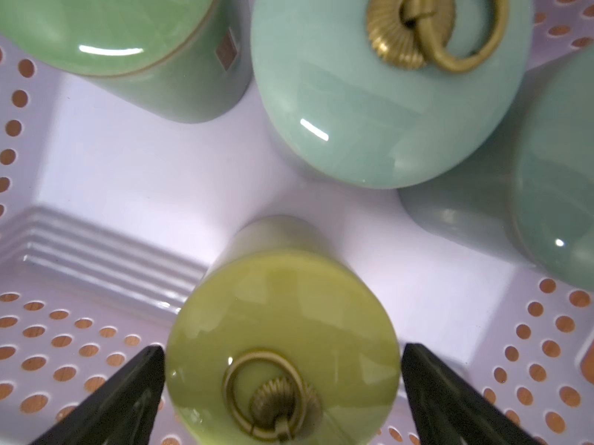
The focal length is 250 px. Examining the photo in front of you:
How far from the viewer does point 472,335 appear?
0.183m

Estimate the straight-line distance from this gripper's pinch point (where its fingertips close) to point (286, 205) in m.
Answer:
0.087

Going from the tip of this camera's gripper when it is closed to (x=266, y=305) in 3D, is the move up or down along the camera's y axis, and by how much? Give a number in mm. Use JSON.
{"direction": "up", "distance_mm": 27}

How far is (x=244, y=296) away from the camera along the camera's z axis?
7.4 cm

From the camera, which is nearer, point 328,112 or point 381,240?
point 328,112

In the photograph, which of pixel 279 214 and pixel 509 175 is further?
pixel 279 214

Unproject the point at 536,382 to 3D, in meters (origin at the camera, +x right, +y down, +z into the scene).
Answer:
(0.134, 0.084, 0.148)

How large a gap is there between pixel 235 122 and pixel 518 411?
228 mm

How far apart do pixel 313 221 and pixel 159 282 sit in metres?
0.108

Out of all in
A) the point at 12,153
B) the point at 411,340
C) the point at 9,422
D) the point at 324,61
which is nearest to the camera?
the point at 324,61

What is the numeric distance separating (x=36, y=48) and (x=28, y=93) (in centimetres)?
9.2

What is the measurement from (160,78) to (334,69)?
0.186ft

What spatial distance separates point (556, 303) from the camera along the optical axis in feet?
0.497

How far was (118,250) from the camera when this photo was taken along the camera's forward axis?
15.6 cm

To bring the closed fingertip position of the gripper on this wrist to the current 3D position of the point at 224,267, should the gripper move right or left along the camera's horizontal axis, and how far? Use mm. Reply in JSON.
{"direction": "left", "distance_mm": 19}

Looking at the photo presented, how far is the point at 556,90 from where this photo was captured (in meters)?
0.077

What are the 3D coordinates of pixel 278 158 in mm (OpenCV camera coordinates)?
(-12, -37, 155)

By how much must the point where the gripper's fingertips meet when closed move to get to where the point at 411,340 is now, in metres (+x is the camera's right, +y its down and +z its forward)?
(0.084, 0.028, 0.085)

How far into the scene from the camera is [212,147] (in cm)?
15.0

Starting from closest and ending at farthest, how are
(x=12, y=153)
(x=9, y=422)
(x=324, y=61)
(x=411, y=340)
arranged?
(x=324, y=61) < (x=9, y=422) < (x=12, y=153) < (x=411, y=340)

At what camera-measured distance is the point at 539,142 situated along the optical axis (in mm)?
78

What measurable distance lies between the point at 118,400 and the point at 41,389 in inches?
2.86

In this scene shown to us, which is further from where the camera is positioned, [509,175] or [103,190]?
[103,190]

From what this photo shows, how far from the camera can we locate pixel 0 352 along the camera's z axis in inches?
4.35

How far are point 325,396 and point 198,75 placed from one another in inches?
4.37

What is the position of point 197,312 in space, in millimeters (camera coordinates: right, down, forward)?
(-31, 26, 76)

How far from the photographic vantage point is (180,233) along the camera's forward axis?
0.157 meters
